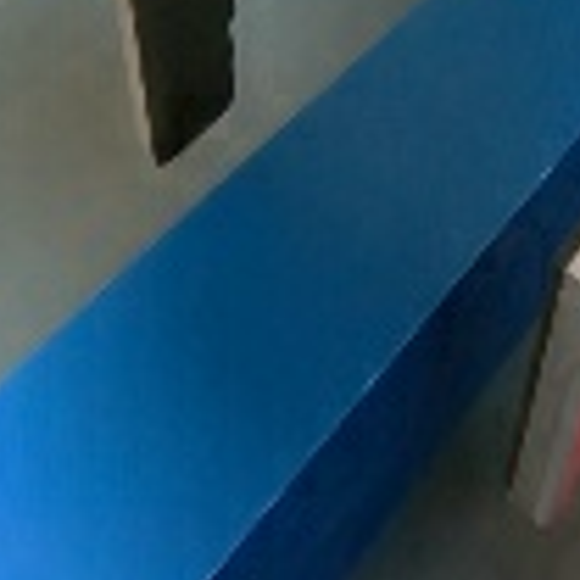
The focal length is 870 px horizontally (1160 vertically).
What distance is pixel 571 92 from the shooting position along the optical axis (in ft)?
0.510

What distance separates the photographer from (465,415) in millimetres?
164

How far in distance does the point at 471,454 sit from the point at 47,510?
0.270 feet

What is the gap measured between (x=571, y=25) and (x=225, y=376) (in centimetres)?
8.9

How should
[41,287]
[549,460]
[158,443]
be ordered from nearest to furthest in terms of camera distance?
[158,443] → [549,460] → [41,287]

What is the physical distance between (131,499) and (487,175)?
0.232 ft

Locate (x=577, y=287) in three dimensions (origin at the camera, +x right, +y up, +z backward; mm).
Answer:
(40, 0, -120)

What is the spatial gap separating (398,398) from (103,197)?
3.46 inches

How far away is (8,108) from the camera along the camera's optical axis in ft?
0.678

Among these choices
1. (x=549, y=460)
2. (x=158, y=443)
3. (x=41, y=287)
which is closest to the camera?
(x=158, y=443)

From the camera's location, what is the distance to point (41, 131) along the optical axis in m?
0.203

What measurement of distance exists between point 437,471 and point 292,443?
0.171ft

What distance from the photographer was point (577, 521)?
0.496ft

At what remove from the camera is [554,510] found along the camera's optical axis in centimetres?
14.8

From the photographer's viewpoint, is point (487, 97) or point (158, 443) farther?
point (487, 97)

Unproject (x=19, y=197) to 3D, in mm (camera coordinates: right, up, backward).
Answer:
(-58, 14, -191)

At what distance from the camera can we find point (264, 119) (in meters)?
0.207

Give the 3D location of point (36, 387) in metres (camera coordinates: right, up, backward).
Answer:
(-0.034, -0.010, -0.117)

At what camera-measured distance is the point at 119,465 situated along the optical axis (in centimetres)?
11.0

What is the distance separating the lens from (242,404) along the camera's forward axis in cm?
11.6

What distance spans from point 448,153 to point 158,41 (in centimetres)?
6.1

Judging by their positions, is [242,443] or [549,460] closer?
[242,443]

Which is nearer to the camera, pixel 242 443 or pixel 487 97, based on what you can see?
pixel 242 443
